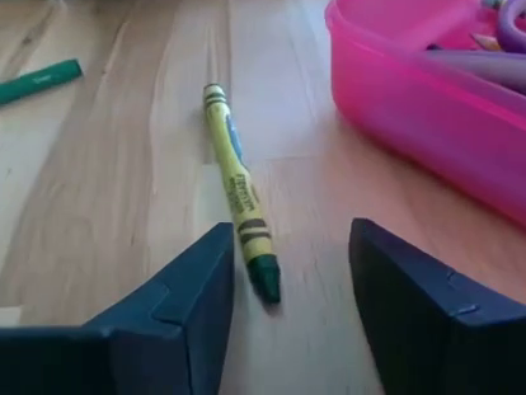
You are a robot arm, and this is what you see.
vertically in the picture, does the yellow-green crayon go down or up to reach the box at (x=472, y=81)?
Up.
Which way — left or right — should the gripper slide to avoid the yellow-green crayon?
Right.
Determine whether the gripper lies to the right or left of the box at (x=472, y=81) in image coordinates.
Left.
